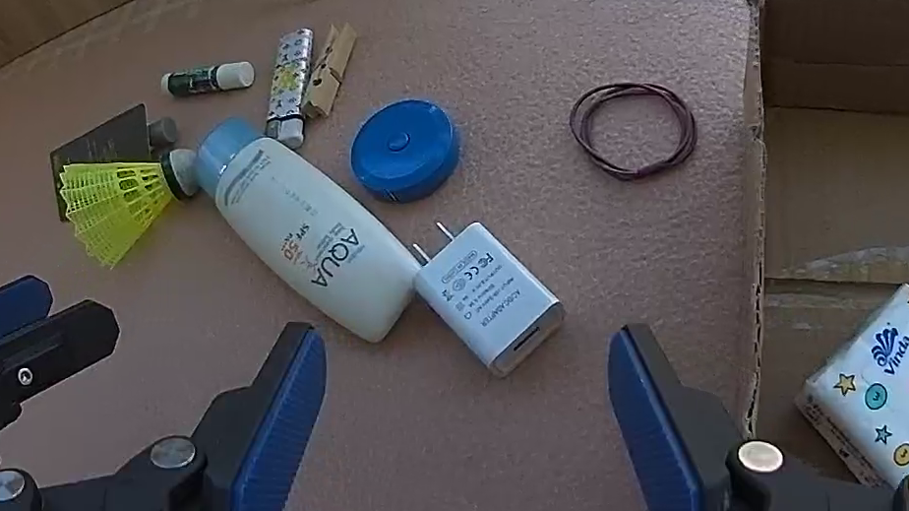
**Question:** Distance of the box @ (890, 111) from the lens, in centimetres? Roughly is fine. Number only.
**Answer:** 21

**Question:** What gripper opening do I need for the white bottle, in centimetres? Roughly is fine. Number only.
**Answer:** 5

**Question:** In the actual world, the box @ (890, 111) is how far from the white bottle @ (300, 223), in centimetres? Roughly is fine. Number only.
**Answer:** 26

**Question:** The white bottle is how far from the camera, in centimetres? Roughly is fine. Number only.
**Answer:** 25

